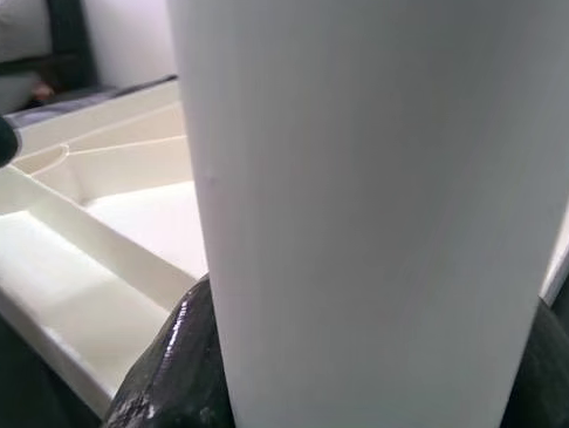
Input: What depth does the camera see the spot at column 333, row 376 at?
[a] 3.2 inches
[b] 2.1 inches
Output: b
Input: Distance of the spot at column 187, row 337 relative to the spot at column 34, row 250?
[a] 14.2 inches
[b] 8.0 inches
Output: b
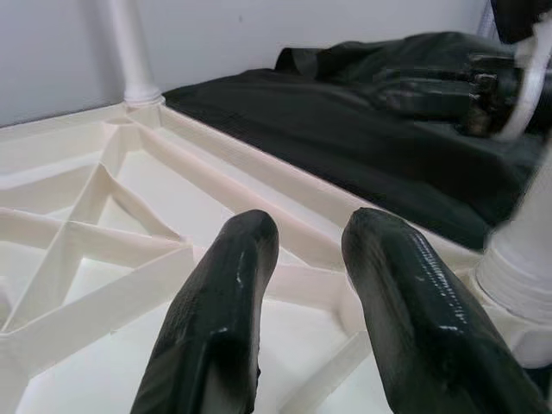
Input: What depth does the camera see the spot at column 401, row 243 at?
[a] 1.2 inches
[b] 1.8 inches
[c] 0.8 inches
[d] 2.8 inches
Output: d
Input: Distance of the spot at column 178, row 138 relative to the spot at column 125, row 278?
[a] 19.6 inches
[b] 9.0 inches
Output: b
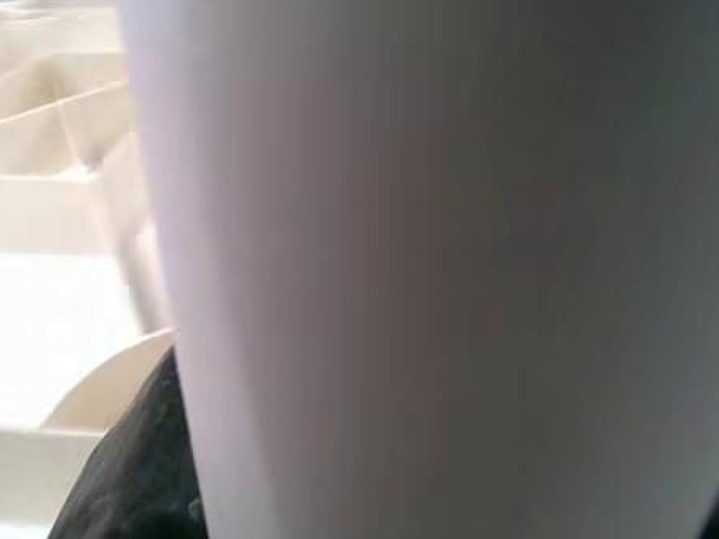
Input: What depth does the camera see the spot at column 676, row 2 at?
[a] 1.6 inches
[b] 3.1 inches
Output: a
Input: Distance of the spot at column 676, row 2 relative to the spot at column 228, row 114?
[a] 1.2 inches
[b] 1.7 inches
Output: a
